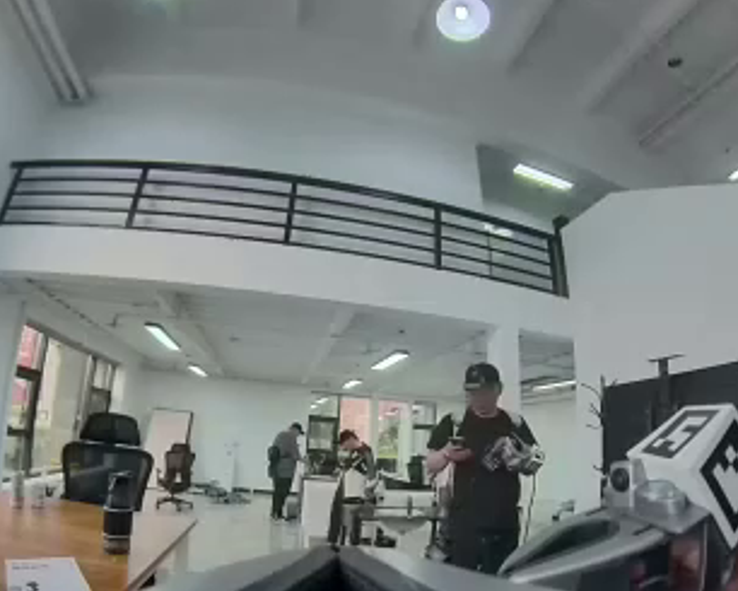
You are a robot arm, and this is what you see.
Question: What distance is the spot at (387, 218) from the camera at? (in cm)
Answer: about 379.2 cm

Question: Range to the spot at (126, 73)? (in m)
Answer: about 3.543 m

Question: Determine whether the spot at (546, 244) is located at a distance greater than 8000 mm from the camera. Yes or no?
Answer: no

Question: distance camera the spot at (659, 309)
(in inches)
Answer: about 108.8 in

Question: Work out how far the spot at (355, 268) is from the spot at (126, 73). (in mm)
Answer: about 3607 mm

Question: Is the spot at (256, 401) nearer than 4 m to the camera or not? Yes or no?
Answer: no

